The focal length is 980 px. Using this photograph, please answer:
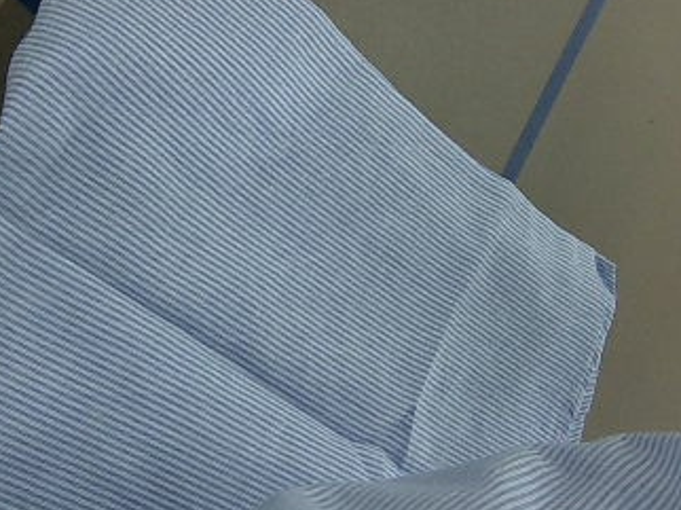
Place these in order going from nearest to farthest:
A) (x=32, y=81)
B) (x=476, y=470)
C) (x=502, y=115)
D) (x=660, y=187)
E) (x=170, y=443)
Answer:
1. (x=476, y=470)
2. (x=32, y=81)
3. (x=170, y=443)
4. (x=502, y=115)
5. (x=660, y=187)

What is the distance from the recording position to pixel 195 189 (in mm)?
350

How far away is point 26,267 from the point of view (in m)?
0.311

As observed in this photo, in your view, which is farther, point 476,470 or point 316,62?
point 316,62

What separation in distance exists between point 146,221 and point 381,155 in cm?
11.4

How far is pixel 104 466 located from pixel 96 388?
0.026 meters

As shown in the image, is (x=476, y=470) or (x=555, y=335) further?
(x=555, y=335)

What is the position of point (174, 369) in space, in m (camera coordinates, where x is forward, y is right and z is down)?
(0.348, -0.058, 0.040)

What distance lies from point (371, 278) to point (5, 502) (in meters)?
0.169

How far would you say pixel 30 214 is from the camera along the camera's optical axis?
311 millimetres

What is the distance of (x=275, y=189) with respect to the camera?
0.375 meters

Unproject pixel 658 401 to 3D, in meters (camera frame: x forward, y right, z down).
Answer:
(0.554, 0.175, 0.080)

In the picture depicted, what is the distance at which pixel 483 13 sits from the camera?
1.478 ft

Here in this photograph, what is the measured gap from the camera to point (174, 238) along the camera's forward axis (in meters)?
0.346

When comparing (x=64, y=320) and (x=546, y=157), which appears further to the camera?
(x=546, y=157)

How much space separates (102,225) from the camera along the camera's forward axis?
12.88 inches

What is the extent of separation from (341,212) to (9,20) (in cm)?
15.0

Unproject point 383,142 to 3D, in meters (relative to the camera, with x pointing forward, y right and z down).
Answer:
(0.408, 0.018, -0.047)

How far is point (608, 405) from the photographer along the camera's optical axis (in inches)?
20.70

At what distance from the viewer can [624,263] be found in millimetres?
529

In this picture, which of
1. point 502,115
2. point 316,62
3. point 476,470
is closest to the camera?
point 476,470

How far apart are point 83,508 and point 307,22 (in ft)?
0.648

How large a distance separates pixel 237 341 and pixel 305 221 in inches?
2.18
